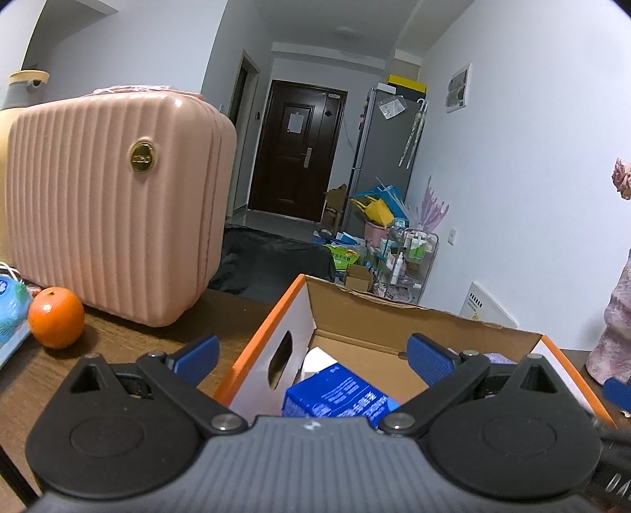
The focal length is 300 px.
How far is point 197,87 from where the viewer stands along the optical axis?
6.613 ft

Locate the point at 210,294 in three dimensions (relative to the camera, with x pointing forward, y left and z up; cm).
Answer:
(37.9, 14.0, -4.2)

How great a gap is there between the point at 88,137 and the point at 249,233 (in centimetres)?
91.1

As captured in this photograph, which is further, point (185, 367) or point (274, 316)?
point (274, 316)

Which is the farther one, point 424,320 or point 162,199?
point 424,320

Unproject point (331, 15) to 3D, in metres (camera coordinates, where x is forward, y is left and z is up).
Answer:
(2.443, -0.195, 2.788)

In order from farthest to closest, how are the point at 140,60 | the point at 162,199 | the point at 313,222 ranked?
the point at 313,222
the point at 140,60
the point at 162,199

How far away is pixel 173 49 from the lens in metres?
1.876

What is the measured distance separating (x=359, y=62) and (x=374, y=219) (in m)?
2.774

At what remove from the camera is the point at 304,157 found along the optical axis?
4295 mm

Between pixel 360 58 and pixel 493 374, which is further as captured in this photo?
pixel 360 58

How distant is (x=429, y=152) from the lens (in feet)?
7.217

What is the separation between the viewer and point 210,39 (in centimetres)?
186.3

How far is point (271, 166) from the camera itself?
4.357 m

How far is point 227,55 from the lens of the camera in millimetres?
2243

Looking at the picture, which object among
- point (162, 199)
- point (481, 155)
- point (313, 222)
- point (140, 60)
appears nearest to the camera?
point (162, 199)

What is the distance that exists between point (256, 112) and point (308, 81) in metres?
0.956

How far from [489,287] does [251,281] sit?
1.000 m

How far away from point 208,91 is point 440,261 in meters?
2.338

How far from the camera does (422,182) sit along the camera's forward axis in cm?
229.8

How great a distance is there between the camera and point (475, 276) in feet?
4.145

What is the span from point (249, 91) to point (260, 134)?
87.5 cm

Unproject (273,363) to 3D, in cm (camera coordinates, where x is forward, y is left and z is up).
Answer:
(21.3, 3.0, -7.5)
